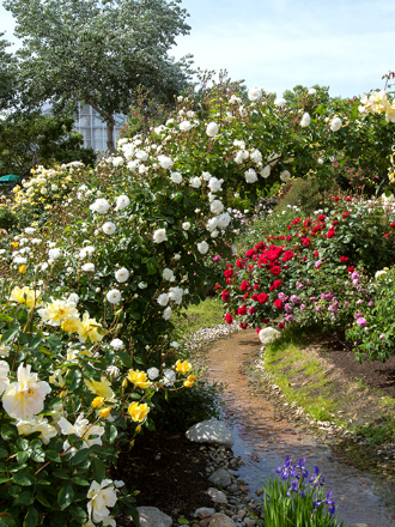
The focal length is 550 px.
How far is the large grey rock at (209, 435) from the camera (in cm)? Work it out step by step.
Edge pixels: (185, 432), (233, 440)
Real size ≈ 35.8 cm
Size in pixels = √((233 - 185)² + (440 - 432)²) = 49 px
Depth = focal length · real size / size in pixels = 550 · 35.8 / 49 = 401.8 cm
